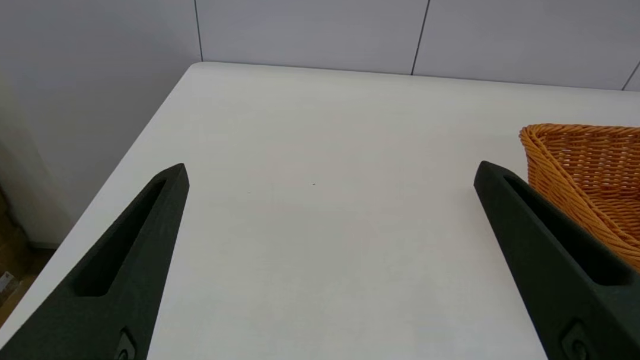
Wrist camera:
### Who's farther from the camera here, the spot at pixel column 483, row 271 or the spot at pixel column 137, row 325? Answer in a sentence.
It would be the spot at pixel column 483, row 271.

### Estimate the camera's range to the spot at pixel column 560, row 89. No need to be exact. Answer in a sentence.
The camera is 73 cm from the spot at pixel column 560, row 89.

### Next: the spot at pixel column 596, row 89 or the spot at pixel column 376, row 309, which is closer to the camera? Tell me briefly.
The spot at pixel column 376, row 309, it seems.

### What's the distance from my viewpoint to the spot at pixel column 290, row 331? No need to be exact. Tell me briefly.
31 cm.

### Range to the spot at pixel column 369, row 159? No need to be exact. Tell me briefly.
Estimated at 50 cm.

